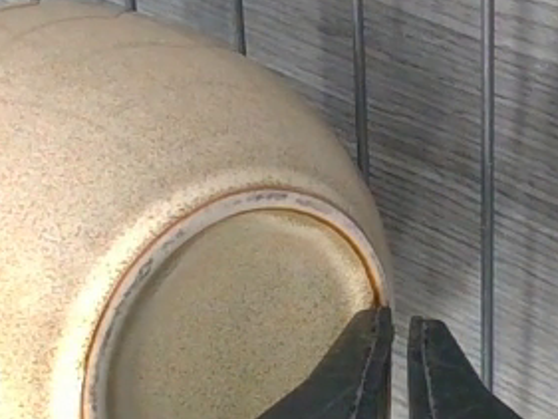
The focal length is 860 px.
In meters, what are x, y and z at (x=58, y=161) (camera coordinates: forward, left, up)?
(0.132, 0.032, 0.007)

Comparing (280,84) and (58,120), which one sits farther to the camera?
(280,84)

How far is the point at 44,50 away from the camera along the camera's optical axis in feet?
0.480

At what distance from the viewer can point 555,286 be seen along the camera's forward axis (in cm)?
19.5

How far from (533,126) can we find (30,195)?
0.112m

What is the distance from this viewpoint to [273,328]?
0.141m

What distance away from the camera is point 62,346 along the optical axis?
12.4cm

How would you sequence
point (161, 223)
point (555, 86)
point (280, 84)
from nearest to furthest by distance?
point (161, 223), point (280, 84), point (555, 86)

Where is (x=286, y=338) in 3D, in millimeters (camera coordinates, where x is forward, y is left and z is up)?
(143, -2, -21)

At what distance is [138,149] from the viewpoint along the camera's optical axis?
133 mm

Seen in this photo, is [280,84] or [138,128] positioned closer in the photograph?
[138,128]

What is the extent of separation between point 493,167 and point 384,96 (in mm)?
33

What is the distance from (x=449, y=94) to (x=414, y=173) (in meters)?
0.022

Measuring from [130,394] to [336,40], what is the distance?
0.114 metres

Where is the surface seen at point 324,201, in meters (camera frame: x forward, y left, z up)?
(0.142, -0.008, 0.001)

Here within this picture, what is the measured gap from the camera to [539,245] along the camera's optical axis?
195 mm

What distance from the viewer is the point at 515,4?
0.188 metres

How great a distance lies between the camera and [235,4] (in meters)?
0.227

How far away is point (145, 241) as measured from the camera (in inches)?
5.01

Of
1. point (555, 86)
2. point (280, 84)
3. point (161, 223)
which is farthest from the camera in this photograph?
point (555, 86)
